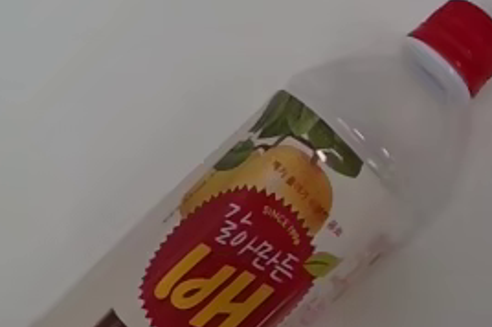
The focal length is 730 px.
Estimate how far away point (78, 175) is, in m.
0.327
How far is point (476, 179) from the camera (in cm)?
27.0
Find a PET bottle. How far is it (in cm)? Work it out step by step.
Pixel: (252, 254)
Edges: (194, 170), (323, 308)
Apparent size = √((323 − 194)² + (308 − 170)²) = 189 px
Physical size ≈ 6.4 cm
Depth = focal length × physical size / apparent size = 730 × 6.4 / 189 = 24.7 cm
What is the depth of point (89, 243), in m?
0.313
